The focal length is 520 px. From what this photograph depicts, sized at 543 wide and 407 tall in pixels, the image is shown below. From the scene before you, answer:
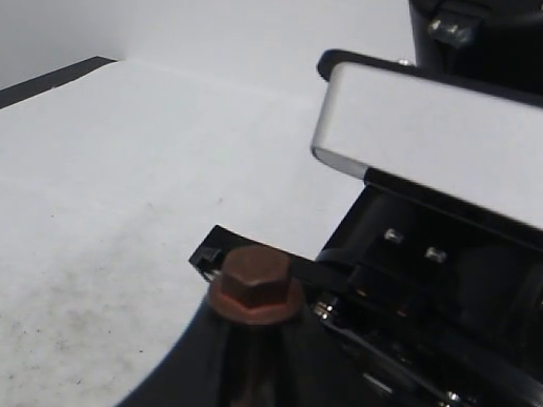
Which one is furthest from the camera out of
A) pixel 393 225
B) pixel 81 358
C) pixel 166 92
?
pixel 166 92

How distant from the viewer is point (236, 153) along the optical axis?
61.7 cm

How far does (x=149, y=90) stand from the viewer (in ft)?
2.489

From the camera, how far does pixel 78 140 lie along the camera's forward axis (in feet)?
1.976

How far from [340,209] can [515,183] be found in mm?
426

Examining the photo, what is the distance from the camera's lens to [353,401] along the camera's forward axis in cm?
7.6

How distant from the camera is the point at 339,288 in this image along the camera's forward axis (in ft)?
0.518

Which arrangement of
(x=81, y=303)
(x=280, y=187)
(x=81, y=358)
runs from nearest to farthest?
(x=81, y=358)
(x=81, y=303)
(x=280, y=187)

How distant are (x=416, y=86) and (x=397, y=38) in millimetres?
626

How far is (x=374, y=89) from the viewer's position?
116 millimetres

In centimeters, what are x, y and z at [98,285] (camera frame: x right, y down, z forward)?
(-13.4, 6.3, 39.8)

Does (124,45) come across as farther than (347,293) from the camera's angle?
Yes

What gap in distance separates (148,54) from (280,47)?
233mm

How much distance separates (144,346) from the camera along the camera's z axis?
354 millimetres

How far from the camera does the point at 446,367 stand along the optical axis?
0.140m

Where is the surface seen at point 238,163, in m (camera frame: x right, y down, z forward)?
(-0.038, -0.046, 0.594)

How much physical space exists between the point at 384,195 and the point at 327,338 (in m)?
0.088

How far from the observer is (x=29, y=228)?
0.449 metres

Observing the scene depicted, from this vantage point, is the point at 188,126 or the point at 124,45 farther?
the point at 124,45

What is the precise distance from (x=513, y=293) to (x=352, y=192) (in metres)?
0.414

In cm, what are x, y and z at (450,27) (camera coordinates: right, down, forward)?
(4.9, -4.8, 14.4)

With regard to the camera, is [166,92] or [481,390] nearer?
[481,390]
